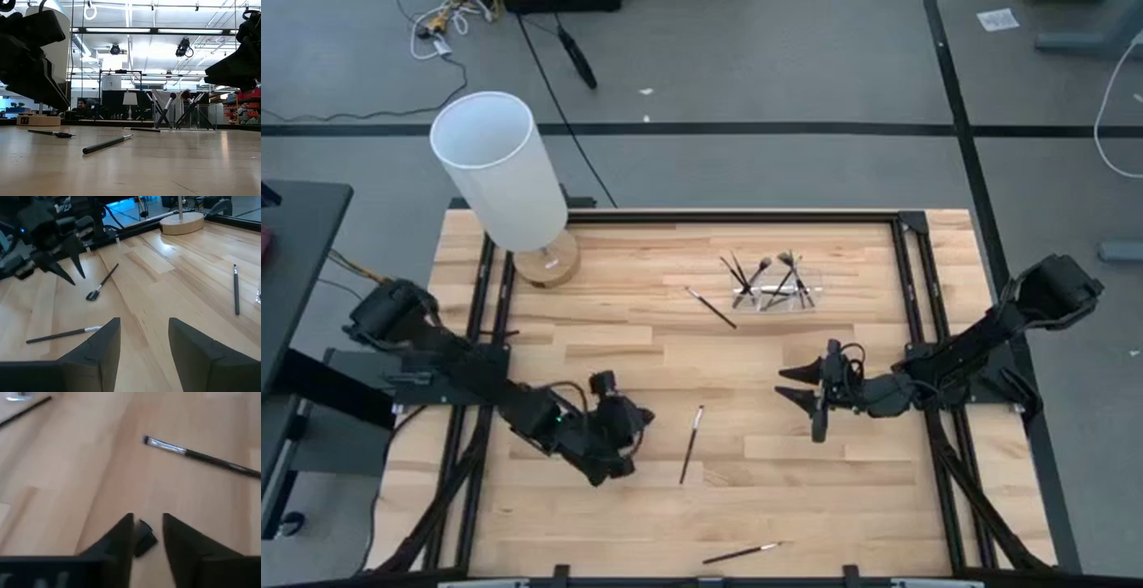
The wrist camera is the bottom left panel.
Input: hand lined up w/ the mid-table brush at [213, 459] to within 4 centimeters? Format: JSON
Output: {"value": false}
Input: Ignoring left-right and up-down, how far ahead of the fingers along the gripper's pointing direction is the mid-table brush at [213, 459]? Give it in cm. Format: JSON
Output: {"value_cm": 8.3}
